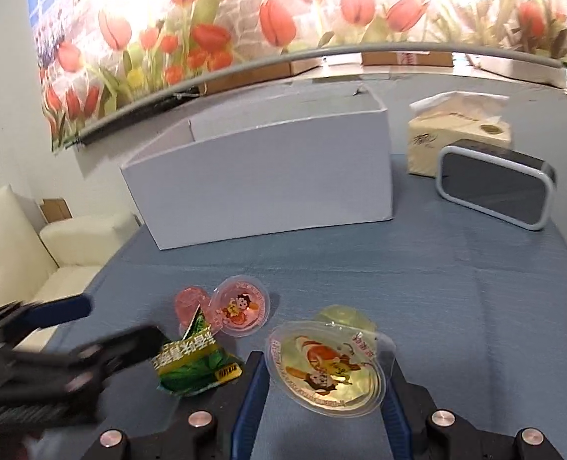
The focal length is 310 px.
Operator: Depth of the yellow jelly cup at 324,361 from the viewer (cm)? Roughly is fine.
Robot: 10 cm.
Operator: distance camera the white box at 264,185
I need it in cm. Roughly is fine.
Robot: 31 cm.
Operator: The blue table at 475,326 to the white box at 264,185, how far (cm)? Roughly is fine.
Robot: 23 cm.
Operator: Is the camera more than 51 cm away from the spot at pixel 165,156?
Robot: No.
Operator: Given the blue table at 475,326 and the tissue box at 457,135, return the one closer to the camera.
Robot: The blue table.
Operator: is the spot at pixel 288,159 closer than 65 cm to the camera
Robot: Yes.
